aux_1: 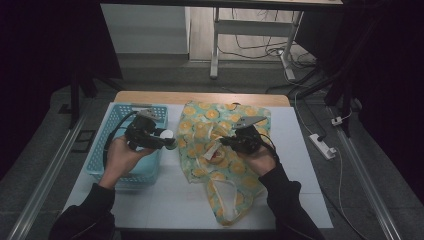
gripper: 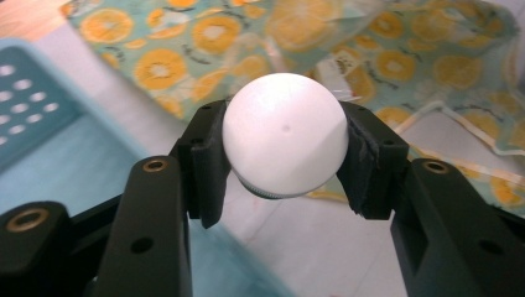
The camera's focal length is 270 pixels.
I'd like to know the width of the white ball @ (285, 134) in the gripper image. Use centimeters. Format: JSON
{"estimate_cm": 3.8}

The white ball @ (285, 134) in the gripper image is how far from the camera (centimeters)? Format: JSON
{"estimate_cm": 7.7}

